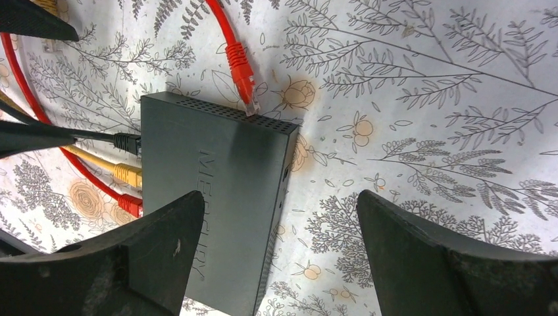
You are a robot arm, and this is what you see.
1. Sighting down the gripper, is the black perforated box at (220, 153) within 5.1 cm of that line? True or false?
true
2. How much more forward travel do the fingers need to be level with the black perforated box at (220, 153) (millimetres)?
35 mm
